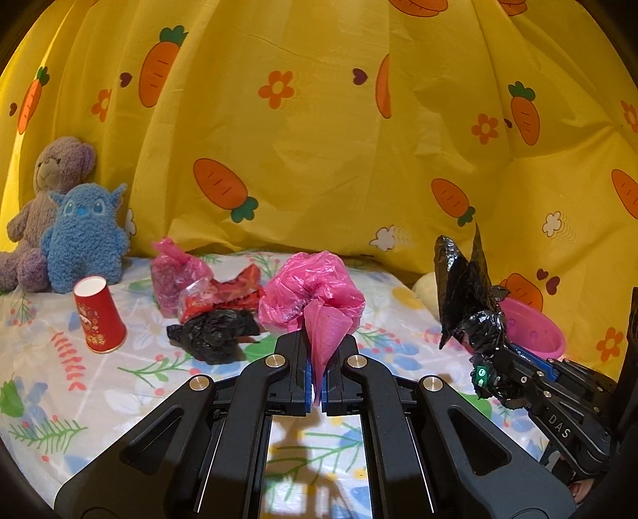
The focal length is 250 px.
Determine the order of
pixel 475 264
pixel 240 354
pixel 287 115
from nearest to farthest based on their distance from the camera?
pixel 475 264, pixel 240 354, pixel 287 115

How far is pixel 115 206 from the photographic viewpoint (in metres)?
0.344

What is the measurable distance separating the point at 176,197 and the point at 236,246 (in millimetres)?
175

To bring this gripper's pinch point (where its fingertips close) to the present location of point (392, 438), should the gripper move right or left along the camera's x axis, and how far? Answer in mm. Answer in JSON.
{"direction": "right", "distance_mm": 19}

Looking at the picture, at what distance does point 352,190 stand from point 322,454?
407 millimetres

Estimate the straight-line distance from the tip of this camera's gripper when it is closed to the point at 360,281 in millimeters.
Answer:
367

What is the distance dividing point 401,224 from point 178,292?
0.453 metres

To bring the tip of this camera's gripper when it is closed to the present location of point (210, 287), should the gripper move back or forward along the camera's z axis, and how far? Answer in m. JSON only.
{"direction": "forward", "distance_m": 0.153}

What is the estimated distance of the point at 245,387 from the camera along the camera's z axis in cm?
6.5

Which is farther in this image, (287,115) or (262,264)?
(262,264)

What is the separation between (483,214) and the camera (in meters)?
0.573

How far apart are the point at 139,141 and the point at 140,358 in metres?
0.397

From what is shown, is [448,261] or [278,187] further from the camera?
[278,187]

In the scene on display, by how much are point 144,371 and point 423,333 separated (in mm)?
425

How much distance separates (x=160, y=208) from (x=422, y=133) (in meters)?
0.585

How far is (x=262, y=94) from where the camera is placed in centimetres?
39.9

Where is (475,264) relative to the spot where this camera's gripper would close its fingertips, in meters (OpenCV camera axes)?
(0.115, -0.028, 0.017)

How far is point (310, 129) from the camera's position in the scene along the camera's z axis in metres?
0.394

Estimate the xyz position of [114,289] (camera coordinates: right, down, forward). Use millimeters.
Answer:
(-335, 58, 297)

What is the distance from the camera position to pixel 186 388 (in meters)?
0.061

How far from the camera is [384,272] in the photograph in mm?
557

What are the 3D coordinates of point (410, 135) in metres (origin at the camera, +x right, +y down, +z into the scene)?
(0.221, -0.278, 0.491)

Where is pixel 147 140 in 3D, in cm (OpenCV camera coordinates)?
(-28.2, -19.1, 30.2)

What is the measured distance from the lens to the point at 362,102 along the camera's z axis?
1.147ft

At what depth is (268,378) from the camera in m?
0.072

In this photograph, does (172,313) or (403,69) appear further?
(403,69)

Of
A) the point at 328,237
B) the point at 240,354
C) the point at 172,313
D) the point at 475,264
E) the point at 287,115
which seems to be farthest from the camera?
the point at 328,237
